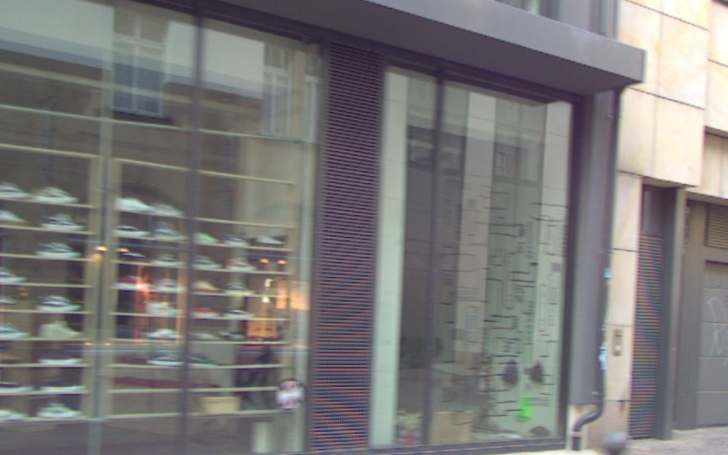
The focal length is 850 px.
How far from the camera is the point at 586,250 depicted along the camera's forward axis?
9946mm

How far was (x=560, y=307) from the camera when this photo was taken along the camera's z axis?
9877mm

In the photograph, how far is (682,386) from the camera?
1245cm

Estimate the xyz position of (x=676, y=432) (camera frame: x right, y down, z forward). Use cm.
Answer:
(399, 256, 1142)

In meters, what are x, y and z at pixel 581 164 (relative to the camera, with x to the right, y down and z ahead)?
(2.37, -0.64, 9.97)

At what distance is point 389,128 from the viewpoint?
875 cm

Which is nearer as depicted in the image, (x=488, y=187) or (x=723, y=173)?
(x=488, y=187)

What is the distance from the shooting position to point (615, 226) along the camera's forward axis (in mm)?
10484

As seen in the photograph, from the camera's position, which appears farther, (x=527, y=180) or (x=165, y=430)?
(x=527, y=180)

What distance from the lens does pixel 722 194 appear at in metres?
12.6

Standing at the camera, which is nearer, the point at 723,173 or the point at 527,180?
the point at 527,180

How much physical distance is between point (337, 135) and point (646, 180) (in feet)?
16.9

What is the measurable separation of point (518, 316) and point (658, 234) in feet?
7.94

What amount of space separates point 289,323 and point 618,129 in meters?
4.94

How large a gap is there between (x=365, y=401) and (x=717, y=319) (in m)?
7.34

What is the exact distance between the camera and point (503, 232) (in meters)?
10.7

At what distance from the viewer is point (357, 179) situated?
815 centimetres

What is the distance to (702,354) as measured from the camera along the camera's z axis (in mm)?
12986

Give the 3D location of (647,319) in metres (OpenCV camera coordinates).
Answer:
(3.58, 1.16, 11.41)

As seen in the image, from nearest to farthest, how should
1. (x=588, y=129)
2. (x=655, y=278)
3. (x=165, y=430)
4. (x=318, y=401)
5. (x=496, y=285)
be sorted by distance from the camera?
(x=318, y=401)
(x=165, y=430)
(x=588, y=129)
(x=496, y=285)
(x=655, y=278)

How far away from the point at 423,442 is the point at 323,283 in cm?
198

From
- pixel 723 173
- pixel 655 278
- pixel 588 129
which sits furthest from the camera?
pixel 723 173

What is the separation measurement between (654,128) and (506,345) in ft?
10.1
